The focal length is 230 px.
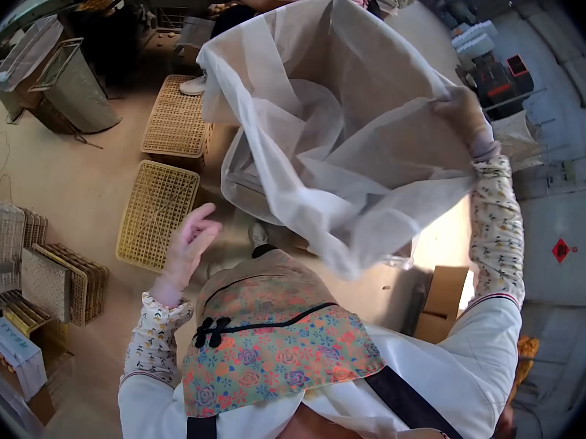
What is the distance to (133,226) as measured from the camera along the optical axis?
0.939m

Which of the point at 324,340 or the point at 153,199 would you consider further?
the point at 153,199

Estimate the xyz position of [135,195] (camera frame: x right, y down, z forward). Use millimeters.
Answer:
(-799, -121, 945)

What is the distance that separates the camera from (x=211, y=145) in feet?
4.217

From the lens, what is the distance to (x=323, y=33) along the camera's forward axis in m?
0.381

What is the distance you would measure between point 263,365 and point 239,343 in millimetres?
46

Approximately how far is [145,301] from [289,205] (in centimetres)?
26.8

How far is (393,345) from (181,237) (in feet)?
1.114

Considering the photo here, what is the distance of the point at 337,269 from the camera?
0.903 ft

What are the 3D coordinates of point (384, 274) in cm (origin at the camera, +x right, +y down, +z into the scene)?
(78.4, 46.9, 179.6)

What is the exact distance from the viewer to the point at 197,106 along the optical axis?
1083 millimetres

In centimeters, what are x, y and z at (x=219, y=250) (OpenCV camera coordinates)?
(-43.2, 18.7, 128.8)

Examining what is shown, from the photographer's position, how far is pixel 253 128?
0.267 meters

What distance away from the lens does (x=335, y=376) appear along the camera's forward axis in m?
0.186

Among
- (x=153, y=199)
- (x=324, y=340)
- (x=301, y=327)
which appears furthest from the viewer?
(x=153, y=199)

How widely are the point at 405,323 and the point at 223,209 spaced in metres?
2.027

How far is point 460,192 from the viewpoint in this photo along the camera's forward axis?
270 mm

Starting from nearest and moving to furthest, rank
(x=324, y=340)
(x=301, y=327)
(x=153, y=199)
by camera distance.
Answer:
(x=324, y=340), (x=301, y=327), (x=153, y=199)

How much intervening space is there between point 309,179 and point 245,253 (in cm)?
96.1

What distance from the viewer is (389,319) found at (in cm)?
188.5

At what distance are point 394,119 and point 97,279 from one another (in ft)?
5.046
